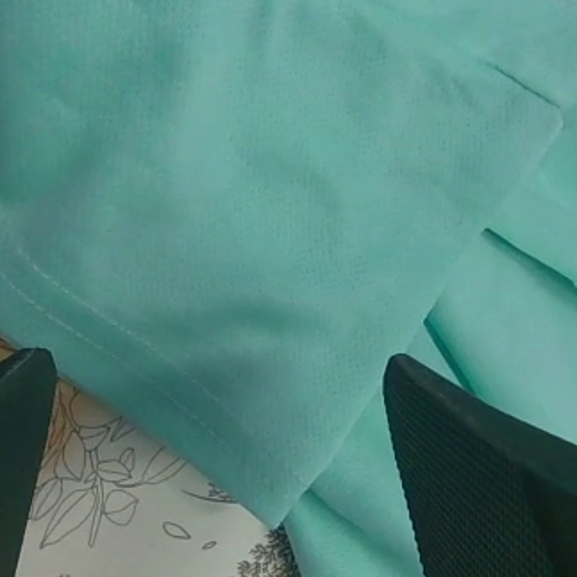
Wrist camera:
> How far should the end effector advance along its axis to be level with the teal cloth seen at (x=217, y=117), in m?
That'd be 0.048 metres.
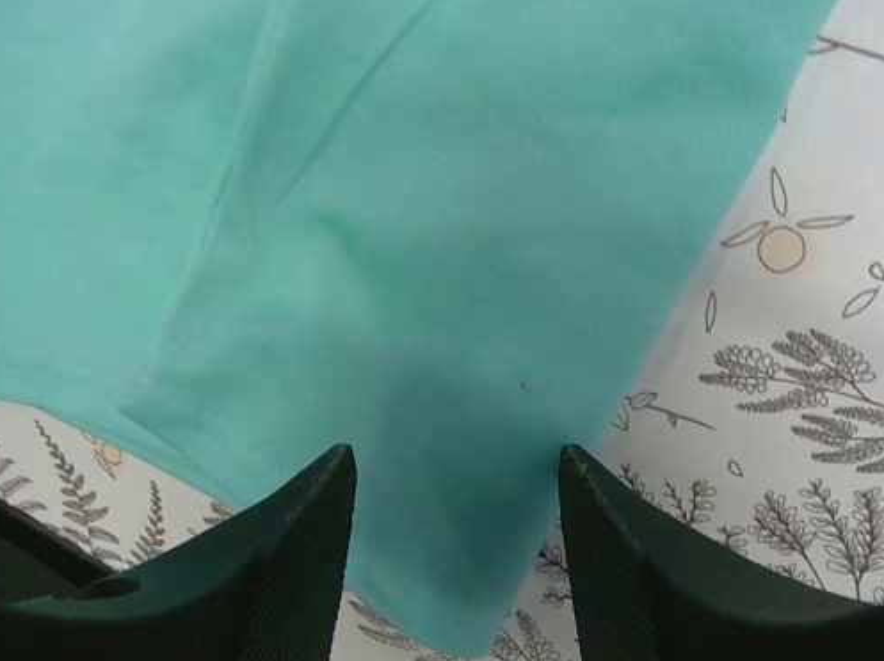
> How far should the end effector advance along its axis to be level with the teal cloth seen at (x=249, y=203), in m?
That'd be 0.058 metres.
